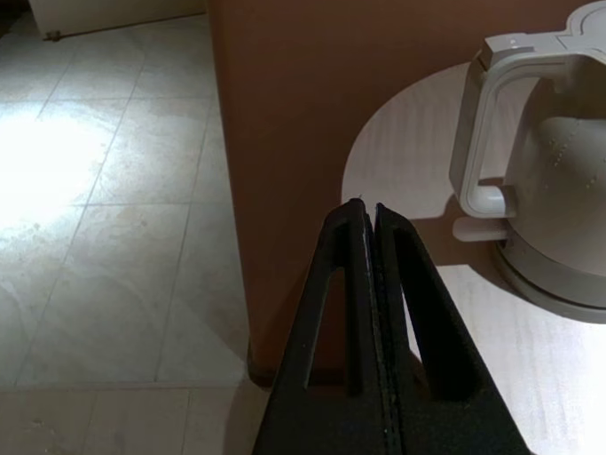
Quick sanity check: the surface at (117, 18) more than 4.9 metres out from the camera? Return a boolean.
false
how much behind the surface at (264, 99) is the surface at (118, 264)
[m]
0.70
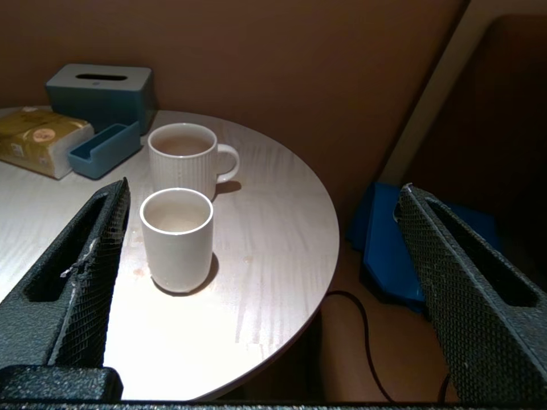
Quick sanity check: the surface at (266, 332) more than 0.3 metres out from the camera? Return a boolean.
true
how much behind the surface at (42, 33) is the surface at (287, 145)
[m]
0.23
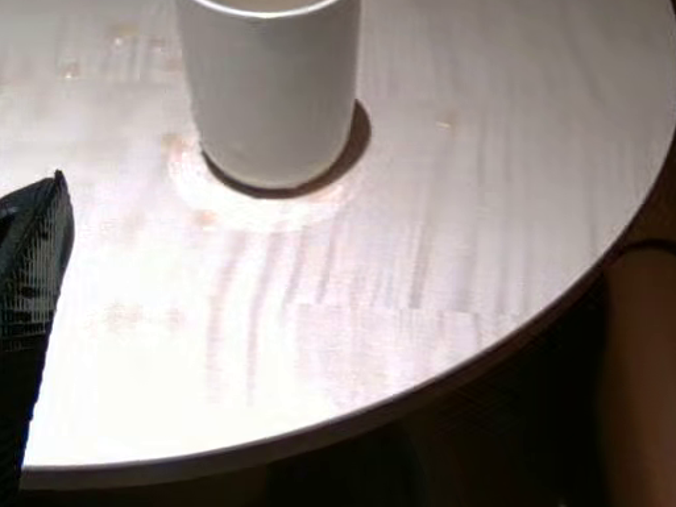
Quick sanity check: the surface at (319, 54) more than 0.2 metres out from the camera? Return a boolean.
true
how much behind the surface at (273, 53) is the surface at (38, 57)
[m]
0.14
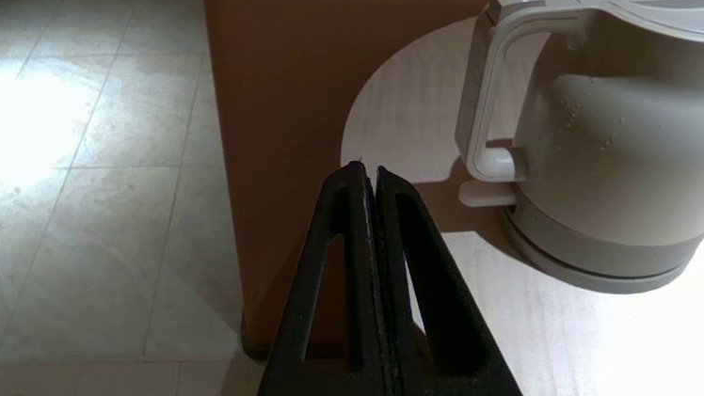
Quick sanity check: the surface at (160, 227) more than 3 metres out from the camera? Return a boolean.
false
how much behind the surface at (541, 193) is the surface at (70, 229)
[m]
1.03
